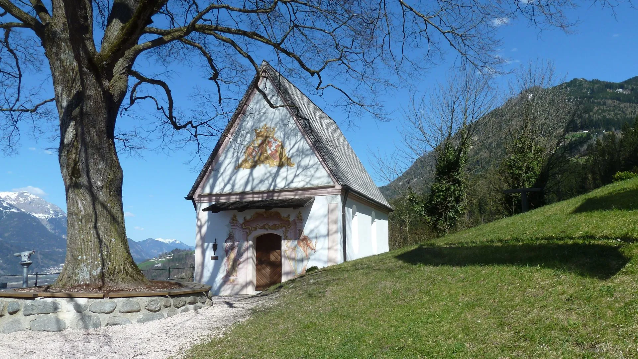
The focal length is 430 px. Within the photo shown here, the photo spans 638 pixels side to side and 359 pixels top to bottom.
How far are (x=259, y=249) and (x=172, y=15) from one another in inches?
343

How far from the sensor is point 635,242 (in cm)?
624

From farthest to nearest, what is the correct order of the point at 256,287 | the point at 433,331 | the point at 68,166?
the point at 256,287
the point at 68,166
the point at 433,331

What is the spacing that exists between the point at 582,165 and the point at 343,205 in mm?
27559

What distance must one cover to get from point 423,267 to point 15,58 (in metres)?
12.2

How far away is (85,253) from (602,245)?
30.8ft

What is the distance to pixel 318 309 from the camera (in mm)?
7980

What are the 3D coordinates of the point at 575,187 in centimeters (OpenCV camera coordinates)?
(1946, 59, 3294)

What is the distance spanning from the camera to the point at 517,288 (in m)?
6.01

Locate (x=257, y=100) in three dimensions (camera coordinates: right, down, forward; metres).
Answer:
(-2.48, -3.15, 17.36)

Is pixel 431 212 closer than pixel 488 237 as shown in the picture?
No

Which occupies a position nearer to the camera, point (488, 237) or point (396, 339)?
point (396, 339)

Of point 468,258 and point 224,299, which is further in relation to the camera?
point 224,299

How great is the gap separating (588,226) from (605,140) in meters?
32.9

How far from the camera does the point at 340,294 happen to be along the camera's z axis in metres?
8.73

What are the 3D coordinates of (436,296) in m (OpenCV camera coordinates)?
(1.83, 1.82, 6.72)

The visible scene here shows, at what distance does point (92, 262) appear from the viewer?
8852mm

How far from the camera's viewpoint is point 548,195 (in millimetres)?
28422

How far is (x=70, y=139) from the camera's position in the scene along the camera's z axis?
9.20 metres

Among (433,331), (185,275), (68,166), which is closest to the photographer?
(433,331)

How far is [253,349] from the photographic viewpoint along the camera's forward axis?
20.7 feet

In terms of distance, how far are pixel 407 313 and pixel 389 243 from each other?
2419 cm

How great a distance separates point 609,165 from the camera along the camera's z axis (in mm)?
31562
